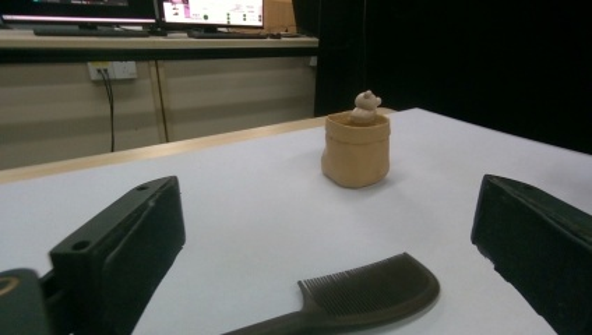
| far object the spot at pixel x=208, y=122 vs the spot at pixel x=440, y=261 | the spot at pixel x=208, y=122 |
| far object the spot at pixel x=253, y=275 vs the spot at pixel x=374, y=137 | the spot at pixel x=374, y=137 |
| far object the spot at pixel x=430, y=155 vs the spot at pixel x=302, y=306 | the spot at pixel x=430, y=155 |
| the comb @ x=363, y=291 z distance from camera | 9 inches |
